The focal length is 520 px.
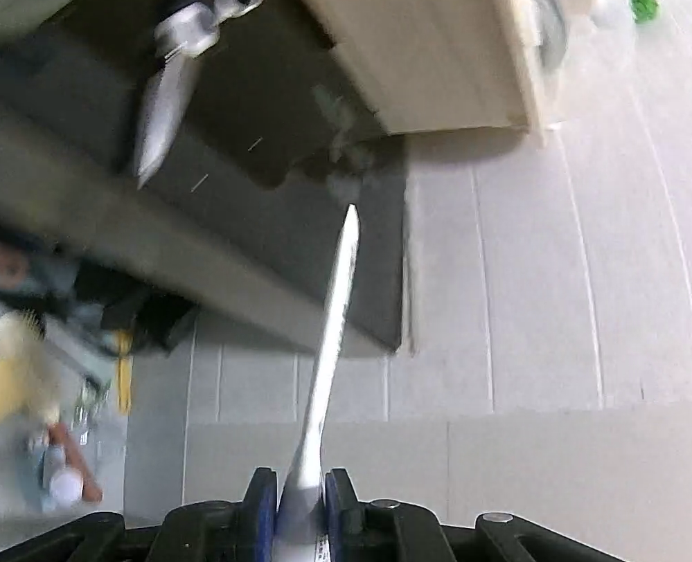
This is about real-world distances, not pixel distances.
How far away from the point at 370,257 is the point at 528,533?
0.36 m

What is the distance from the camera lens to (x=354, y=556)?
0.295 ft

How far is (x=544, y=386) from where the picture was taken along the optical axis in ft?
1.38

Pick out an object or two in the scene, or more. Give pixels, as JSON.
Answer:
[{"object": "white tube", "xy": [327, 356]}]

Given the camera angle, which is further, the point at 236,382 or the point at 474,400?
the point at 236,382

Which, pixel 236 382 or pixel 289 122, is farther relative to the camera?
pixel 236 382

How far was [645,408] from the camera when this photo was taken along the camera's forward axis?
0.38 m

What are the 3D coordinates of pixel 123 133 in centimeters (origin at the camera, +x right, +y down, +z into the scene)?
(-8.6, -6.1, 18.7)

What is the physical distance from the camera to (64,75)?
0.16 metres

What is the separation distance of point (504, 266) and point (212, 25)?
0.34 metres

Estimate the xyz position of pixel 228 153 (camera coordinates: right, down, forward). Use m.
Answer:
(-0.059, -0.066, 0.254)

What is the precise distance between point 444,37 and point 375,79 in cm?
8.3

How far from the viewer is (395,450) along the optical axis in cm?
45.7

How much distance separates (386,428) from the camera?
1.531ft

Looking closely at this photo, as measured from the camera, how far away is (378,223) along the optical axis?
0.46m

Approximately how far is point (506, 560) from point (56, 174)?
184 mm

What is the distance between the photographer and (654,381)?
15.03 inches

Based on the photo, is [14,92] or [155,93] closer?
[14,92]
